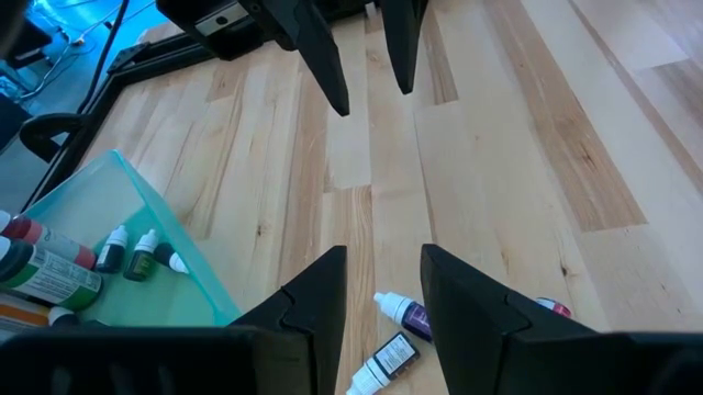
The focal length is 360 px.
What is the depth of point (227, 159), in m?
0.38
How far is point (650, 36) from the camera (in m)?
0.30
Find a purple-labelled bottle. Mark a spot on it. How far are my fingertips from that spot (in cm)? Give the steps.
Where the fingertips would meet: pixel (387, 263), depth ≈ 11.0 cm
Purple-labelled bottle: pixel (406, 312), depth ≈ 21.8 cm
Forward = object depth - fingertip depth = 21.8 - 11.0 = 10.8 cm
Right of the fingertips ≈ 2.2 cm
Down from the fingertips ≈ 4.9 cm
Straight-line distance = √(forward² + right² + down²) = √(10.8² + 2.2² + 4.9²) = 12.1 cm
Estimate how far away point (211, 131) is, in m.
0.42
